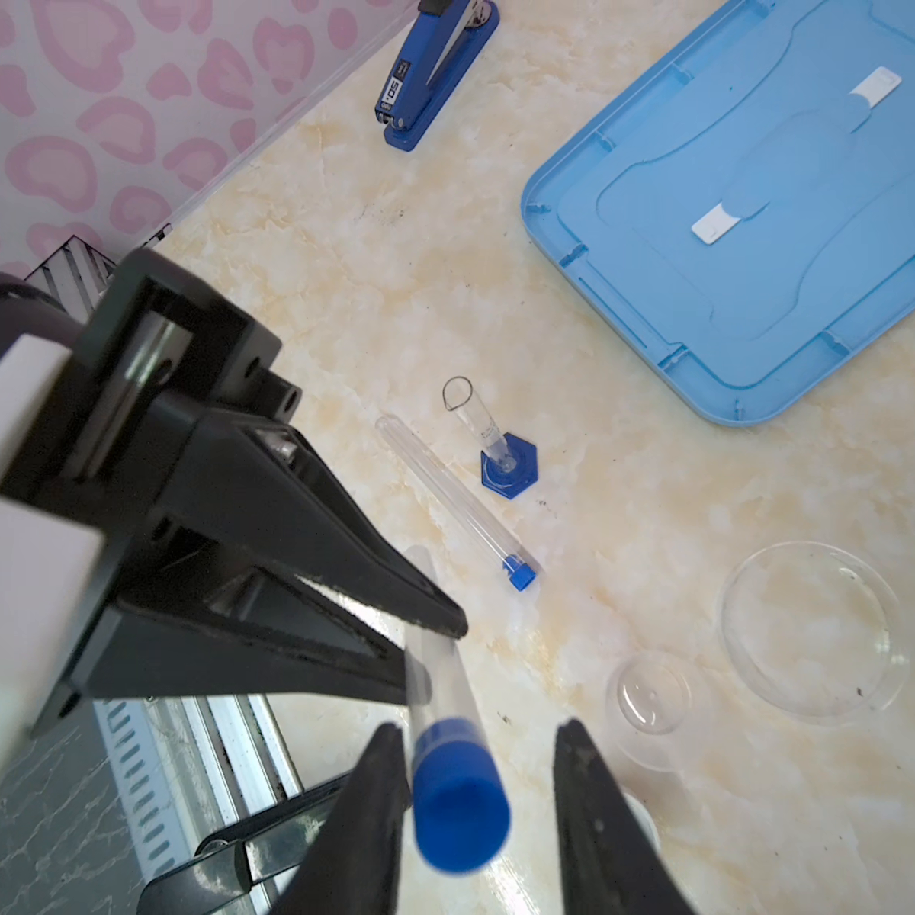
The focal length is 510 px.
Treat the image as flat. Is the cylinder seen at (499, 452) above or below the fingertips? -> above
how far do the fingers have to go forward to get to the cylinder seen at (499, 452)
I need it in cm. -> 25.1
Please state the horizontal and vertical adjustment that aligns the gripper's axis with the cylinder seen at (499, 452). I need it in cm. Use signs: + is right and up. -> 2.1, -6.6
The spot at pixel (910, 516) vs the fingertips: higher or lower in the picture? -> higher
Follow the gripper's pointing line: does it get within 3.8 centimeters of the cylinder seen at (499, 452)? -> no
